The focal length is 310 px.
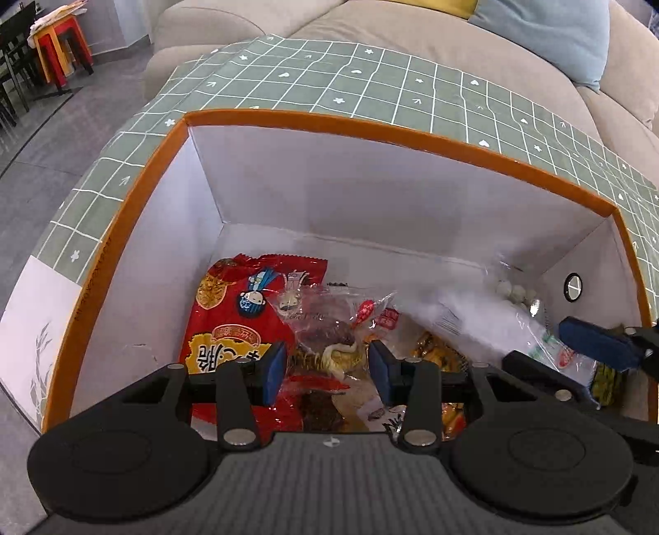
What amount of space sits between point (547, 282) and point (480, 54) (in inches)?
21.55

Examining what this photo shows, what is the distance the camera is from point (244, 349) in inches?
6.86

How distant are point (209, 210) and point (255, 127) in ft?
0.272

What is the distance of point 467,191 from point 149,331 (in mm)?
204

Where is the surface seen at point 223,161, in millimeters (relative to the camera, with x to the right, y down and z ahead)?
(-69, -74, 180)

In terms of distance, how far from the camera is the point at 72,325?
0.297ft

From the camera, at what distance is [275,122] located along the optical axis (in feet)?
0.496

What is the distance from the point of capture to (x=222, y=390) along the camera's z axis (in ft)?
0.262

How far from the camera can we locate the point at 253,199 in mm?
213

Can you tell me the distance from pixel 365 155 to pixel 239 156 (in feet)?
0.252

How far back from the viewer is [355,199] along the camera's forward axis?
0.647 ft

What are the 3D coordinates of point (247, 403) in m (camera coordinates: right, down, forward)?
(-0.022, 0.033, 0.074)

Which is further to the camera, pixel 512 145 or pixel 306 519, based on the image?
pixel 512 145

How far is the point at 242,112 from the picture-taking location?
0.483 feet

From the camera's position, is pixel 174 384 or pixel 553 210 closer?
pixel 174 384

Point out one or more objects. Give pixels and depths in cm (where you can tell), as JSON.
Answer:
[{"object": "orange-rimmed white box", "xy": [371, 128], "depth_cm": 14.6}, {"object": "brown sweet", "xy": [330, 329]}, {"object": "red bag", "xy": [231, 321], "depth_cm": 18.2}]

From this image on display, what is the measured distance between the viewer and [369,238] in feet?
0.768

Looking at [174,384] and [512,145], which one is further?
[512,145]
